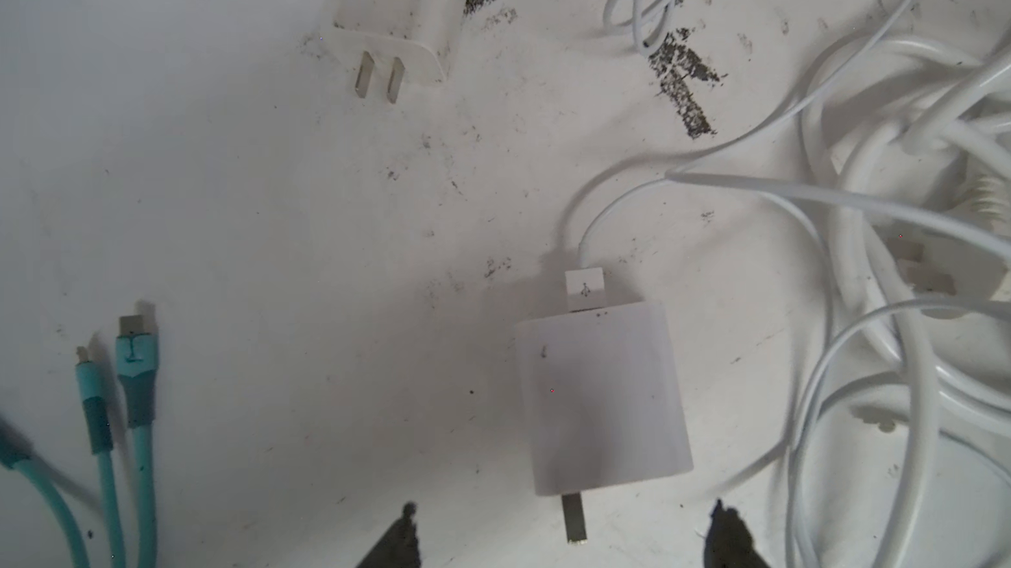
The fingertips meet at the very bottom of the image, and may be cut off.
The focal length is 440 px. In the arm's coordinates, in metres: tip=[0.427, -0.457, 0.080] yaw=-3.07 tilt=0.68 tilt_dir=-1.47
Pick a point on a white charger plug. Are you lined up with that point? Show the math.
White charger plug: pixel (600, 399)
Where the gripper would land if lowered straight down: (555, 497)
Offset right in the image ≈ 0.014 m
Offset up in the image ≈ 0.027 m
Image right, in the arm's axes = (cos(yaw), sin(yaw)) = (cos(-3.07), sin(-3.07)) = (-0.997, -0.072)
Image up, in the arm's axes = (-sin(yaw), cos(yaw)) = (0.072, -0.997)
Move = offset right × image right + offset up × image up = 0.014 × (-0.997, -0.072) + 0.027 × (0.072, -0.997) = (-0.012, -0.028) m
New position = tip + move = (0.427, -0.457) + (-0.012, -0.028) = (0.415, -0.485) m
Length of the move = √((-0.012)² + (-0.028)²) = 0.030 m
Lined up (within 0.02 m)? 0.030 ≥ 0.02, so no
